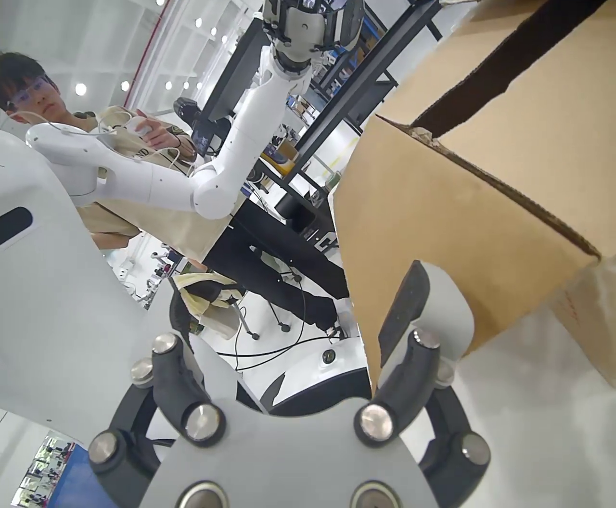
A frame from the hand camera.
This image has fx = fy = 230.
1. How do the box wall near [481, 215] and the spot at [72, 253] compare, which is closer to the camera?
The box wall near [481, 215]
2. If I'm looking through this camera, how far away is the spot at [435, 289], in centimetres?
8.0cm
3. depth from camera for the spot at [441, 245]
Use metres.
0.127m
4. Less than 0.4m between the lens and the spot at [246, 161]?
Nope
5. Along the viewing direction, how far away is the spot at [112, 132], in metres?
0.705m
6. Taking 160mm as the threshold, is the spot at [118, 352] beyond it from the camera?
Yep
